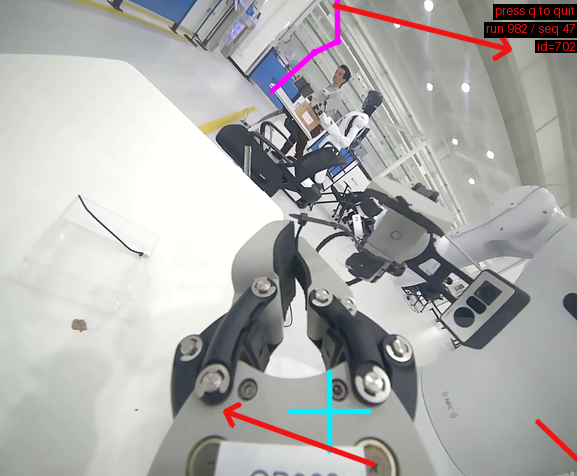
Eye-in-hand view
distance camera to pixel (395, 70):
4.6 m
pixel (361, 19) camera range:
4.2 m
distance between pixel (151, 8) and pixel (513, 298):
4.3 m
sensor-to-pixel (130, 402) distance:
0.2 m
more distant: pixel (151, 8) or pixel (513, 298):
Pixel (151, 8)
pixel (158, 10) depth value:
2.5 m
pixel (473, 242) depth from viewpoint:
0.4 m
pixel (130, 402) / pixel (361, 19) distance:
6.4 m
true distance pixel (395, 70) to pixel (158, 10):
4.6 m
